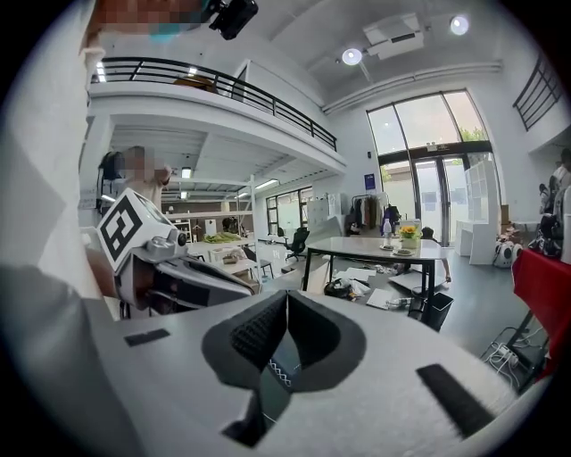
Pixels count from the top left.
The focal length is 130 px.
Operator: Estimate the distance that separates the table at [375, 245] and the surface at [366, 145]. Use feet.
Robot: 13.2
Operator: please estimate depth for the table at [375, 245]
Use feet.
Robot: 3.5
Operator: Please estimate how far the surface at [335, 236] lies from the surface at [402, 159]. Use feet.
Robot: 10.2
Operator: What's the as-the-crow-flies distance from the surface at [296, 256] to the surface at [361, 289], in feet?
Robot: 9.5
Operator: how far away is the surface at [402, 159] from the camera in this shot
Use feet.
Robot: 9.8
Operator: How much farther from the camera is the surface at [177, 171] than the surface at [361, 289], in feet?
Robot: 4.2
